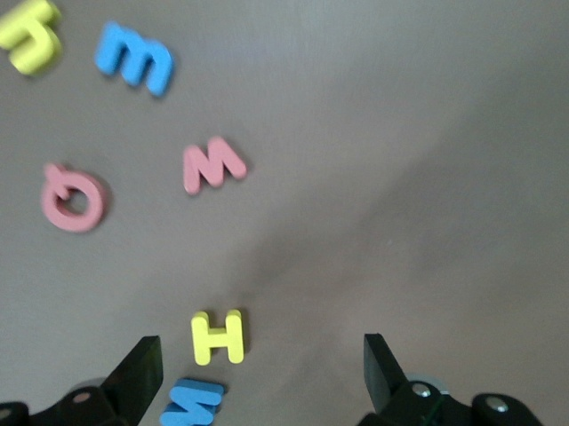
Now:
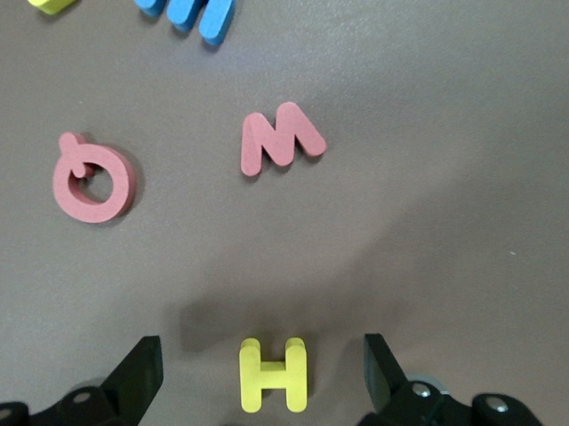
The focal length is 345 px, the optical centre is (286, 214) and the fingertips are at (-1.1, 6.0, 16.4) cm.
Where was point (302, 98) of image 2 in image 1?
[229, 132]
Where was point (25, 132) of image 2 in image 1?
[16, 163]
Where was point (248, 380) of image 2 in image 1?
[199, 342]
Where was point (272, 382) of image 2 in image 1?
[217, 342]
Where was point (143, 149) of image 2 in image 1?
[111, 174]
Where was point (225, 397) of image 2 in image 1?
[184, 355]
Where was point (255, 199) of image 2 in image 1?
[198, 209]
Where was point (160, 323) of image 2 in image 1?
[132, 304]
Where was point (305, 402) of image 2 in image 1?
[242, 356]
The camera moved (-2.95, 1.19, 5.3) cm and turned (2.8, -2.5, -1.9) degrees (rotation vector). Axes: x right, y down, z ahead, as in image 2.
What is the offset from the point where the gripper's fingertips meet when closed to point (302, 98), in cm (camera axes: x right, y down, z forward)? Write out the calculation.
Same point in image 1: (229, 132)
Lens distortion: small
Corrected for the turn = (229, 132) rotated by (-2.8, 2.5, 1.9) degrees = (247, 148)
Disparity in x = 247 - 302 = -55 px
Pixels from centre = 247 - 286 = -39 px
Depth = (focal length * move right - pixels from centre * move ahead) / disparity = (345 * (-2.95) - (-39) * 5.3) / (-55) = (-1017.75 - (-206.7)) / (-55) = -811.05 / (-55) = 14.7 cm
Right of the camera = (x - centre x) * depth / focal length = (302 - 286) * 14.7 / 345 = 0.7 cm
Down from the camera = (y - centre y) * depth / focal length = (98 - 214) * 14.7 / 345 = -4.9 cm
From the fingertips = (right, down, depth) - fingertips = (0.7, -4.9, 14.7) - (-1.1, 6.0, 16.4) = (1.8, -10.9, -1.7) cm
Would the fingertips close on that exact spot? no
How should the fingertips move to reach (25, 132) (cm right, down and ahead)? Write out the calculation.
Same point in image 1: (16, 163)
Lens distortion: small
Corrected for the turn = (16, 163) rotated by (-2.8, 2.5, 1.9) degrees = (43, 173)
Disparity in y = 173 - 132 = 41 px
Pixels from centre = 173 - 214 = -41 px
Depth = (focal length * move down - pixels from centre * move ahead) / disparity = (345 * 1.19 - (-41) * 5.3) / 41 = (410.55 - (-217.3)) / 41 = 627.85 / 41 = 15.3 cm
Right of the camera = (x - centre x) * depth / focal length = (25 - 286) * 15.3 / 345 = -11.6 cm
Down from the camera = (y - centre y) * depth / focal length = (132 - 214) * 15.3 / 345 = -3.6 cm
From the fingertips = (right, down, depth) - fingertips = (-11.6, -3.6, 15.3) - (-1.1, 6.0, 16.4) = (-10.5, -9.6, -1.1) cm
Would the fingertips close on that exact spot? no
